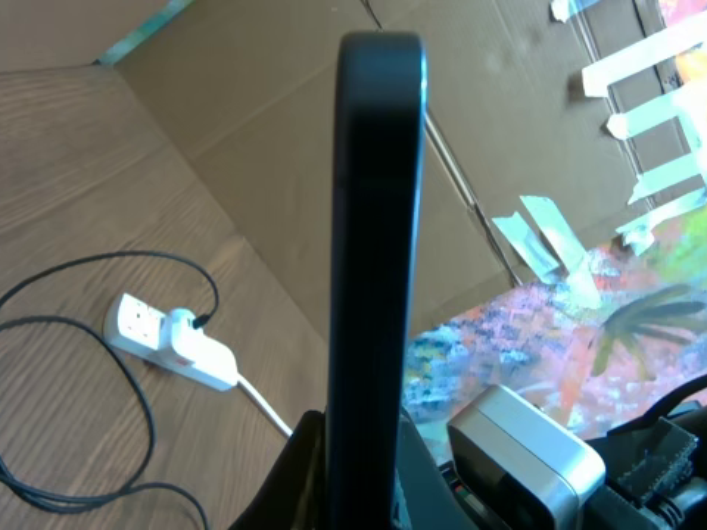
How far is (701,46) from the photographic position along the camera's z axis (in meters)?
0.860

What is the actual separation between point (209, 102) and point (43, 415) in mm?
645

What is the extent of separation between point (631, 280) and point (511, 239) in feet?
0.970

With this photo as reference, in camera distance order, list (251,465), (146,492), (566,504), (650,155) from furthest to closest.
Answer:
(650,155)
(251,465)
(146,492)
(566,504)

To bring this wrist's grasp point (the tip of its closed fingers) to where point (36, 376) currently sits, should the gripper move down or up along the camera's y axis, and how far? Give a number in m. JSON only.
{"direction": "down", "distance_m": 0.069}

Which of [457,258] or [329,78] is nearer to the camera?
[329,78]

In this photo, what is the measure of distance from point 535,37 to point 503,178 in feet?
0.839

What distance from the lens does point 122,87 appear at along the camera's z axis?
0.849 meters

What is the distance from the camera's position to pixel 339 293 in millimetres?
59

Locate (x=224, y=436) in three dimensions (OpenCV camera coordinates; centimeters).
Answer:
(-17.0, 22.6, 62.5)

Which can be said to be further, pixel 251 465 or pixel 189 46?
pixel 189 46

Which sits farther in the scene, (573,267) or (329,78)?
(573,267)

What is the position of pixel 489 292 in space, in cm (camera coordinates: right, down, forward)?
(30.0, 6.0, 106.5)

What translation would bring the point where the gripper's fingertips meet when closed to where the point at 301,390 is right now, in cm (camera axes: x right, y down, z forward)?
(-9.3, 19.8, 78.6)

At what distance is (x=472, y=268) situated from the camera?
1038 millimetres

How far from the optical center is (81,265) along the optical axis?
1.796 feet

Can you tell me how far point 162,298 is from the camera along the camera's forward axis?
0.653 metres

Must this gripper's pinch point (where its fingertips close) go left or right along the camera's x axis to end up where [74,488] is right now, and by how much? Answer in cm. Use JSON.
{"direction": "left", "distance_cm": 24.1}

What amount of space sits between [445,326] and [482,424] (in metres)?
0.985

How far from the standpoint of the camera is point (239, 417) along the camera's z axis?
0.673 meters

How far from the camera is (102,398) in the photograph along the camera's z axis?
0.482m

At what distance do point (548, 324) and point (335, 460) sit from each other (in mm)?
1143

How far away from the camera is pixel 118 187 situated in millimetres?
687

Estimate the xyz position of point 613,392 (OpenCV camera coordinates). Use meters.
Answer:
(0.645, 0.316, 1.199)

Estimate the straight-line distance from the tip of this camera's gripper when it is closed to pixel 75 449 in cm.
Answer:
43.8

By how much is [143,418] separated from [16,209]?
0.266 m

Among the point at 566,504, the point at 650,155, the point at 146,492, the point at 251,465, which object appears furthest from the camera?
the point at 650,155
